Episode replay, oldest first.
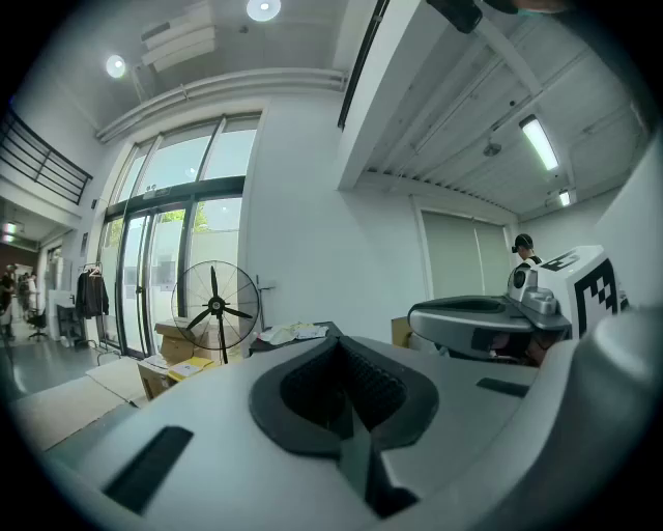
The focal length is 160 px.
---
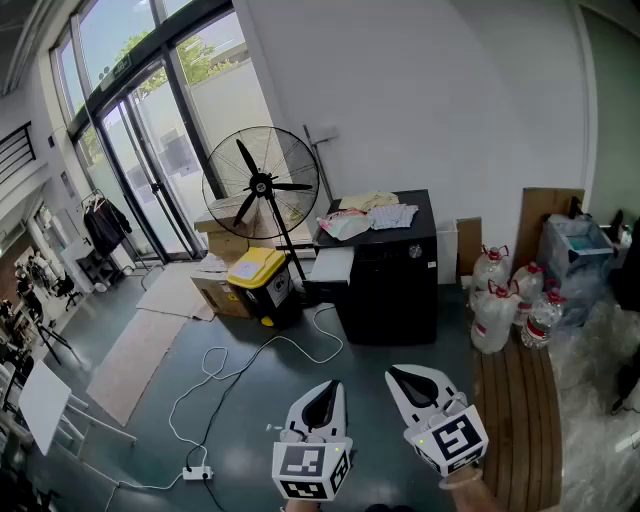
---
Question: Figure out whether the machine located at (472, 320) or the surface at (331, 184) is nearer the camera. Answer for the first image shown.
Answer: It looks like the machine located at (472, 320) is nearer.

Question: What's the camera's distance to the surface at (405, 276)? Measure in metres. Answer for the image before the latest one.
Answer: Somewhere near 1.89 meters.

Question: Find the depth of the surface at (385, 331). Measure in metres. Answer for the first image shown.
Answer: 1.72 meters or so.

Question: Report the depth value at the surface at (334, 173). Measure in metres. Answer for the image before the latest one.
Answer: I'd estimate 1.91 meters.

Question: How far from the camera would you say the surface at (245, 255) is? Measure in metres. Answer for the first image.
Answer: I'd say 1.55 meters.

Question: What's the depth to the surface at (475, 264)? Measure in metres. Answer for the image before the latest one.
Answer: Somewhere near 2.43 meters.

